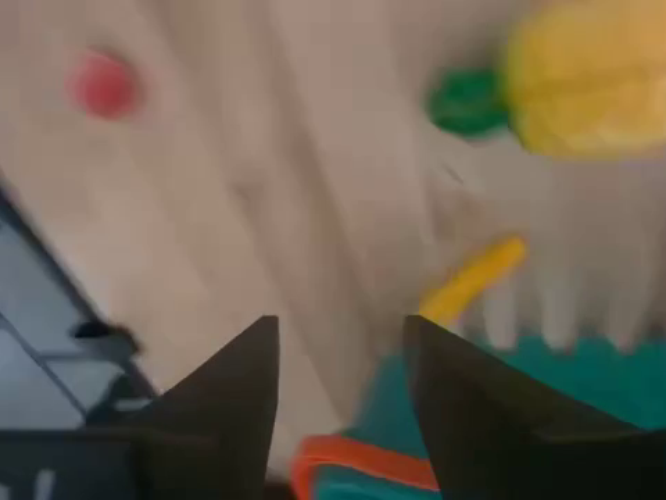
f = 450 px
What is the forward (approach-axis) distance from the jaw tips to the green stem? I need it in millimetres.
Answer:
52 millimetres
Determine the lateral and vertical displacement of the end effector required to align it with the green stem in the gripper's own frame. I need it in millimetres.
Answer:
41 millimetres to the right, 50 millimetres up
